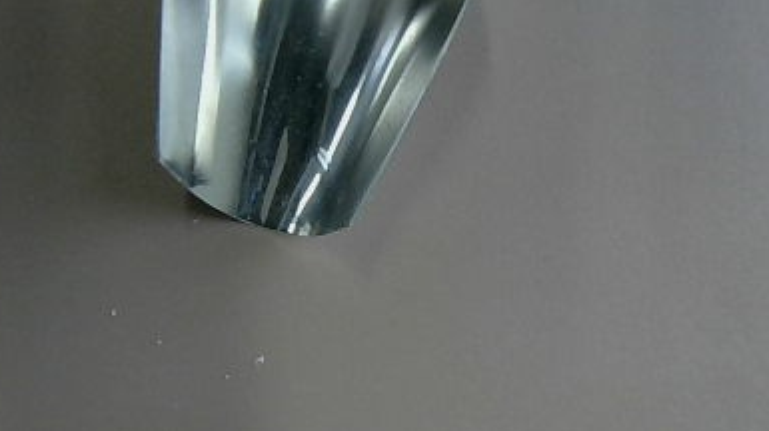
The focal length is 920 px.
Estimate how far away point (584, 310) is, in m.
0.339
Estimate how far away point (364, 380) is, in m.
0.335
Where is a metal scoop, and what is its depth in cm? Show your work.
Pixel: (312, 18)
Edge pixels: (158, 18), (454, 31)
Size in the image = sqrt((454 - 158)^2 + (31 - 18)^2) = 296 px
True size: about 9.3 cm
Distance = focal length * true size / size in the image = 920 * 9.3 / 296 = 28.9 cm
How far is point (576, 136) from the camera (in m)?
0.335
